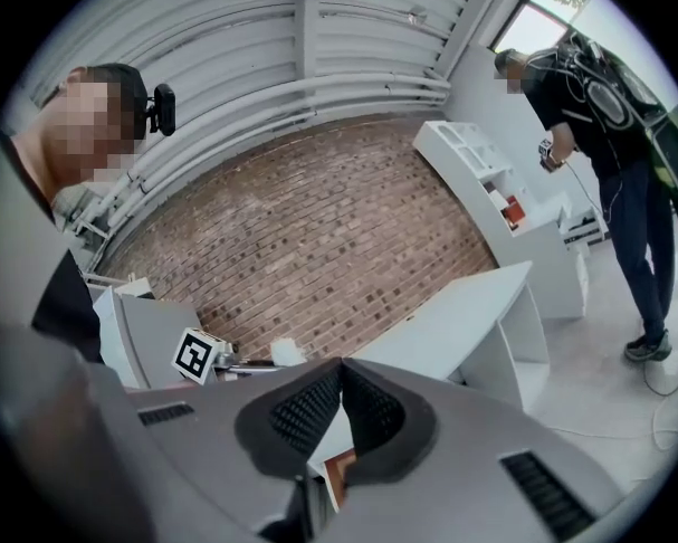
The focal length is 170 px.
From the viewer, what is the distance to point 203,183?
42.70 inches

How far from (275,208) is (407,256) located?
0.953 m

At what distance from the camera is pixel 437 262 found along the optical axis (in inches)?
43.15

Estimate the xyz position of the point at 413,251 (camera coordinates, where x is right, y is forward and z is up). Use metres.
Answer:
(0.516, 1.094, 0.137)

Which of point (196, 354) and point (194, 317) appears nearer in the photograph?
point (196, 354)

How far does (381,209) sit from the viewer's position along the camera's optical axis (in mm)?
1138

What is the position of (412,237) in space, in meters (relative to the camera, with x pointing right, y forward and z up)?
(0.520, 1.116, 0.243)

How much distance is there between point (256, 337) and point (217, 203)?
997mm

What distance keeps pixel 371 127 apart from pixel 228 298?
1906 millimetres

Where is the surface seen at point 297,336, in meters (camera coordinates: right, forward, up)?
(-0.242, 0.927, -0.380)

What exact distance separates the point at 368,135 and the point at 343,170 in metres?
0.549

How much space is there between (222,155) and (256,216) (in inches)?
29.77

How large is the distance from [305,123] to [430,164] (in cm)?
123.2

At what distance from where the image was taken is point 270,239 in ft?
3.374

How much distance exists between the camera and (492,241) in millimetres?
1061

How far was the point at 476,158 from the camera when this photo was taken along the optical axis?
995 mm

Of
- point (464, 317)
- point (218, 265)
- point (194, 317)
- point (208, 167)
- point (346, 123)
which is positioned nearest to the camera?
point (464, 317)

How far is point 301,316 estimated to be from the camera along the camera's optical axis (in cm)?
95.2

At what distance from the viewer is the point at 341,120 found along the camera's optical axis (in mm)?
1337

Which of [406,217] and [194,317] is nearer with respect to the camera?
[194,317]

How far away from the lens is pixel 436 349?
0.505 metres

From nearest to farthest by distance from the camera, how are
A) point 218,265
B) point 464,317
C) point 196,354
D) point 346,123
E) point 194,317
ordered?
1. point 196,354
2. point 464,317
3. point 194,317
4. point 218,265
5. point 346,123
